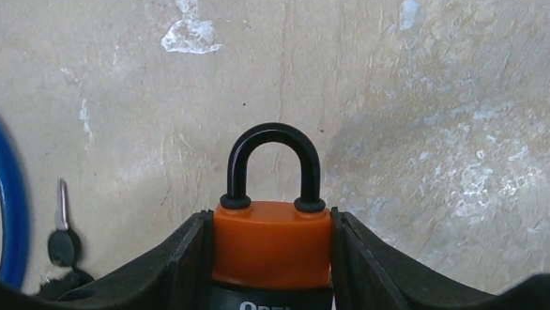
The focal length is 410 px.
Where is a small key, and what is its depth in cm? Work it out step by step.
Location: (63, 239)
Opposite edges: (64, 181), (64, 266)
Apparent size = 266 - 181 = 85 px
Actual size: about 5.4 cm
Depth = focal length * actual size / apparent size = 410 * 5.4 / 85 = 26.0 cm
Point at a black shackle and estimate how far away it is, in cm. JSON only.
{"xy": [273, 132], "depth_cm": 14.1}
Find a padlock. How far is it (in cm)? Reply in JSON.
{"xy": [270, 270], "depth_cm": 13.9}
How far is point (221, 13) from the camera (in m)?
0.213
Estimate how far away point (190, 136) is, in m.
0.227
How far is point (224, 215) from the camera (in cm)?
14.1
